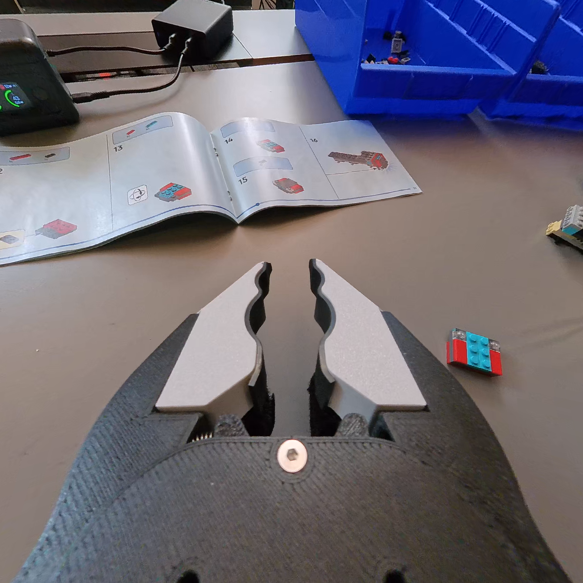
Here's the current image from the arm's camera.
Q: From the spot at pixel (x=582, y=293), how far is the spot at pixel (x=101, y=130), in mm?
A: 471 mm
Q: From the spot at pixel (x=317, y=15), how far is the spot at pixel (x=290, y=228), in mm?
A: 322 mm
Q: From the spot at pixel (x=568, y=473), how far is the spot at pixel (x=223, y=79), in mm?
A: 482 mm
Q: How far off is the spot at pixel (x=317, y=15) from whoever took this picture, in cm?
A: 31.6 cm
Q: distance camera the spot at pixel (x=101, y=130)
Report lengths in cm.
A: 23.9 cm
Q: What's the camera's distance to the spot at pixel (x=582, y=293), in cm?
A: 21.6 cm
